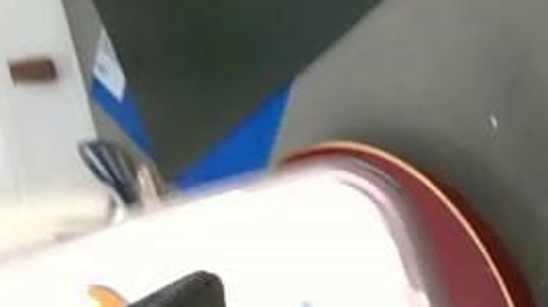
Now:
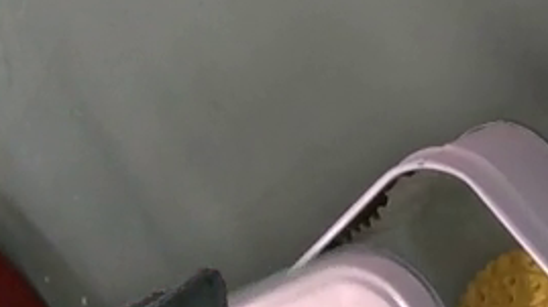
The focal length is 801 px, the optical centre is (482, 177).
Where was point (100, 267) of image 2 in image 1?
out of view
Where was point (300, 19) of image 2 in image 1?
out of view
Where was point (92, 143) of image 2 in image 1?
out of view
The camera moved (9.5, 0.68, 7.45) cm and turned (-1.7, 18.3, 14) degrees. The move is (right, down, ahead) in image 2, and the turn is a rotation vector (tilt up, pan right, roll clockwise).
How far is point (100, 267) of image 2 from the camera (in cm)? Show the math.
In image 1: out of view, so can't triangulate
Depth by eye: about 32.2 cm
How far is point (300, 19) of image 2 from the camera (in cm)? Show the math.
In image 1: out of view, so can't triangulate
Depth by eye: about 26.5 cm
